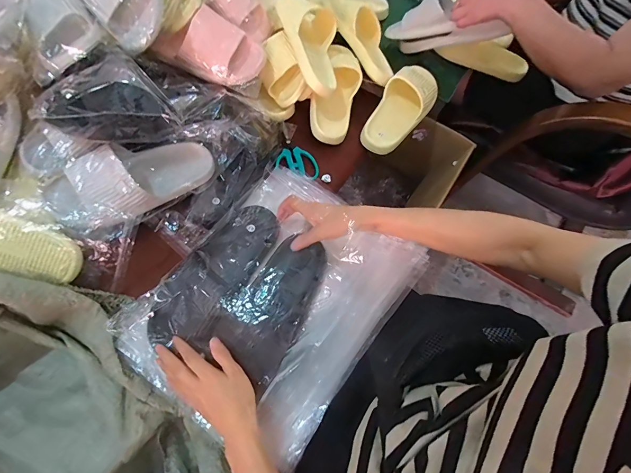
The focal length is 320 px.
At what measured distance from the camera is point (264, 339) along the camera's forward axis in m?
0.437

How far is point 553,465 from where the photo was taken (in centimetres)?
21.6

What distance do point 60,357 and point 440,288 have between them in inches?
42.89

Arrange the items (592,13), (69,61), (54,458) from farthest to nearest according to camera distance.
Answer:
(592,13)
(69,61)
(54,458)

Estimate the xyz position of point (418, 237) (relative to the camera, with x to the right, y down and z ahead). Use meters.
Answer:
(0.145, 0.002, 0.455)

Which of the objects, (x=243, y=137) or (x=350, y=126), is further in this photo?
(x=350, y=126)

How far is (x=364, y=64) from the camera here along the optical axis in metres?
0.731

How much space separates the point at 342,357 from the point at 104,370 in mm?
343

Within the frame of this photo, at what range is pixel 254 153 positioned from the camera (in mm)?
603

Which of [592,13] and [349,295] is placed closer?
[349,295]

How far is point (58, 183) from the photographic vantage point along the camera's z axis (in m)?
0.471

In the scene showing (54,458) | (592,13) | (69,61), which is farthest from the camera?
(592,13)

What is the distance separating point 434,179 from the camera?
0.986 m

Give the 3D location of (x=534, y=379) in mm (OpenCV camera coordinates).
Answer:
(186, 122, 274)

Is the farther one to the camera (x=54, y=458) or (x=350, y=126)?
(x=350, y=126)

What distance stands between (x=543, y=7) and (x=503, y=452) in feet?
2.527

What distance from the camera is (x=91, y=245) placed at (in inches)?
17.78

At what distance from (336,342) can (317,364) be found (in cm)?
4.2

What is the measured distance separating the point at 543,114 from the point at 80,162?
918 mm

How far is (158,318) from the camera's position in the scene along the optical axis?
17.95 inches

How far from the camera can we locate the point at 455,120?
903mm

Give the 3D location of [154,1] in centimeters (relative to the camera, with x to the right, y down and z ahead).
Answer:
(-25.0, -36.4, 49.2)

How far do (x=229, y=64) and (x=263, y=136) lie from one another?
5.39 inches
